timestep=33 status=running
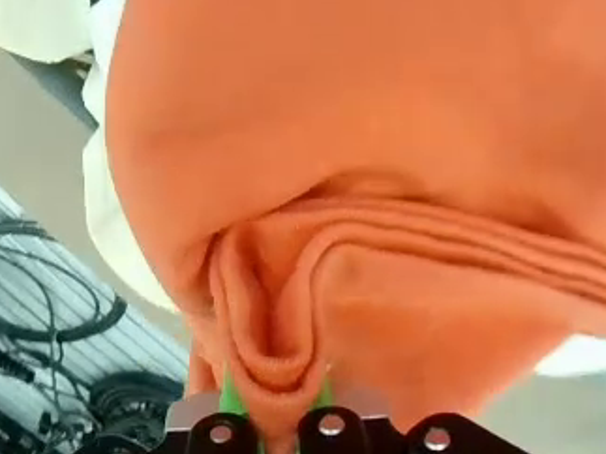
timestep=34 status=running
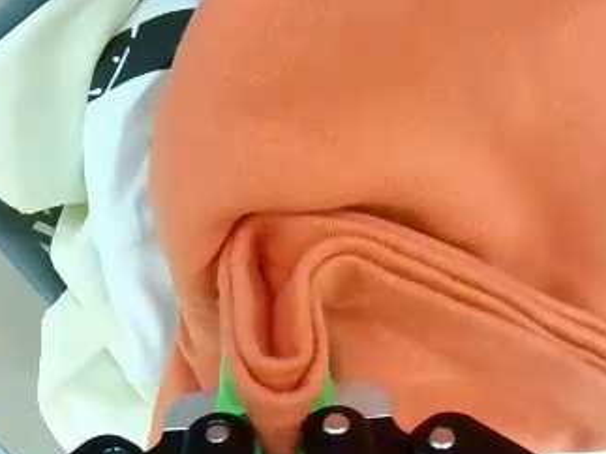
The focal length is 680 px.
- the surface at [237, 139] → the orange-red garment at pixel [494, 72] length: 59 mm.
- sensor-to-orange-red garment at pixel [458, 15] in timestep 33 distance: 141 mm.
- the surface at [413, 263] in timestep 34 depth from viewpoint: 147 mm.
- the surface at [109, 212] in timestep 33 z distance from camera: 249 mm.
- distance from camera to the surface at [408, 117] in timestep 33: 147 mm.
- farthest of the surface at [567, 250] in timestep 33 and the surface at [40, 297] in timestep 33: The surface at [40, 297] in timestep 33.
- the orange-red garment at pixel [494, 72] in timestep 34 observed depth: 145 mm.
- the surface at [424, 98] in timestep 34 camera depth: 146 mm.
